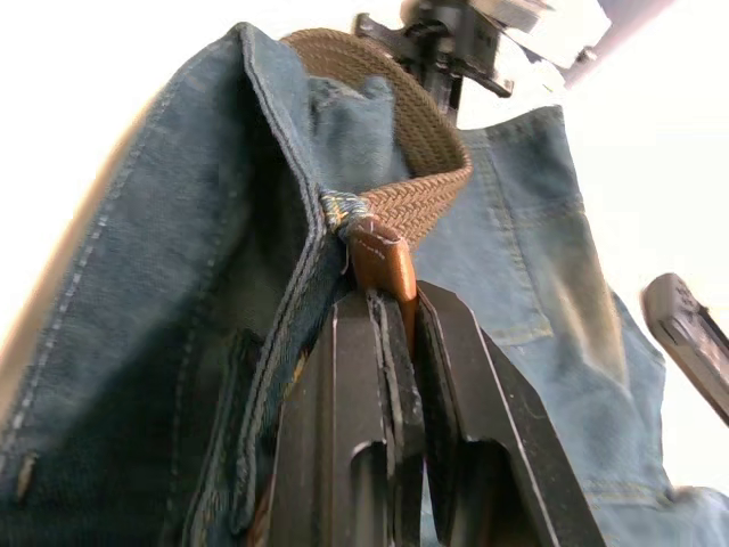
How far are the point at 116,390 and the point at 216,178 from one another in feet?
0.253

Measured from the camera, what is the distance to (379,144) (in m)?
0.202

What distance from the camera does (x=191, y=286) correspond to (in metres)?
0.139

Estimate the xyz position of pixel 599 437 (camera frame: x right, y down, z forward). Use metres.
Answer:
(0.133, 0.097, 0.255)

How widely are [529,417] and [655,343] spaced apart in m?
0.482

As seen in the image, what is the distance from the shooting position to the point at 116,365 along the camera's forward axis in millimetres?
118

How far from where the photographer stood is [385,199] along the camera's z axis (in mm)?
148

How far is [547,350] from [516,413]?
0.235 m

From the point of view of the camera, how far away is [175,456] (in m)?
0.120

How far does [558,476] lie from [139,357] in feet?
0.359

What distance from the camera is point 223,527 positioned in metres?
0.083

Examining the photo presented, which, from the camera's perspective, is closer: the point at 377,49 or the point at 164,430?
the point at 164,430

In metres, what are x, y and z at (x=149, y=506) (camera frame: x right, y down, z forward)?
(-0.055, 0.060, 0.111)

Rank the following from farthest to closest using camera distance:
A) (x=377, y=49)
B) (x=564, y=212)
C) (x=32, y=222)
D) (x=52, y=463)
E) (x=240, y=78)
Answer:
(x=564, y=212) > (x=377, y=49) > (x=240, y=78) > (x=32, y=222) > (x=52, y=463)

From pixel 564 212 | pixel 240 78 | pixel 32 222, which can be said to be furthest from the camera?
pixel 564 212

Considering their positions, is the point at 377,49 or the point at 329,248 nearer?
the point at 329,248

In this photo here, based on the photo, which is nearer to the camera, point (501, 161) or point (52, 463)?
point (52, 463)

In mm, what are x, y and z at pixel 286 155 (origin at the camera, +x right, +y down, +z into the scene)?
(-22, -31, 123)

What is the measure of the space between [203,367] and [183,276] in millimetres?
29

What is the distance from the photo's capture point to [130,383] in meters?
0.119

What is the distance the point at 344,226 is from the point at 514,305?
206mm

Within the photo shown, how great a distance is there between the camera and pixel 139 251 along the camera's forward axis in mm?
132

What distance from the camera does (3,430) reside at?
0.320ft
